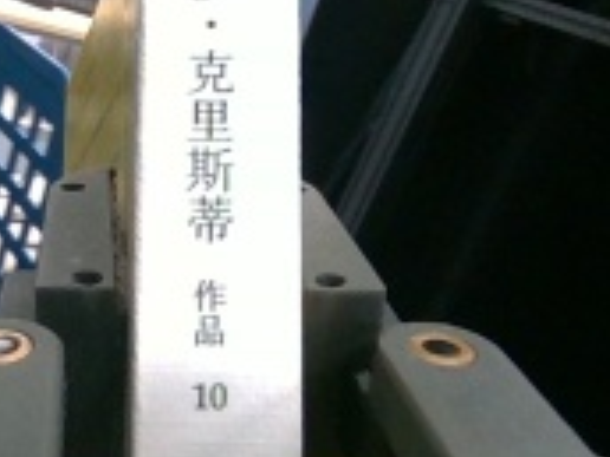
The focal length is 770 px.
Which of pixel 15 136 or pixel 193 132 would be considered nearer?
pixel 193 132

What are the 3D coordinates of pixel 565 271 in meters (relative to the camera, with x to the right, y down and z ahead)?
(0.454, 0.078, 1.530)

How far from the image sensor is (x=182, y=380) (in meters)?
0.07

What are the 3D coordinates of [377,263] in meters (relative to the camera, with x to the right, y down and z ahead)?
(0.151, 0.080, 1.810)

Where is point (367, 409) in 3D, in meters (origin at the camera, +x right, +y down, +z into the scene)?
(0.006, 0.018, 0.081)

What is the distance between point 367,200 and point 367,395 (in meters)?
1.62

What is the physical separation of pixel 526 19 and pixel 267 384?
1541 millimetres

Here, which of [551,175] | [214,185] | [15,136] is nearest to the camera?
[214,185]

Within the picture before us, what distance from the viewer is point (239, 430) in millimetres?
74

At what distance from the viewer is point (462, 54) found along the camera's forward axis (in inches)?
64.03

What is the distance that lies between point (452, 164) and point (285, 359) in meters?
1.65

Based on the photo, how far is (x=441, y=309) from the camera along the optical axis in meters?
1.71

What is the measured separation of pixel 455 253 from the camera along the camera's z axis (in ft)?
5.55

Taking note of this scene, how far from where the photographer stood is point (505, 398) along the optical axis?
0.241 ft

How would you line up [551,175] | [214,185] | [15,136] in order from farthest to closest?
[551,175] → [15,136] → [214,185]

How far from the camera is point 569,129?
152.3 centimetres

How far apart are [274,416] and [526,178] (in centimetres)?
157.0

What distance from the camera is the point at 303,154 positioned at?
1.85m

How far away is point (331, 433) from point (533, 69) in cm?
156.0

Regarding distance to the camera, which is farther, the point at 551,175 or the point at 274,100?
the point at 551,175

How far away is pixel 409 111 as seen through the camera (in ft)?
5.41
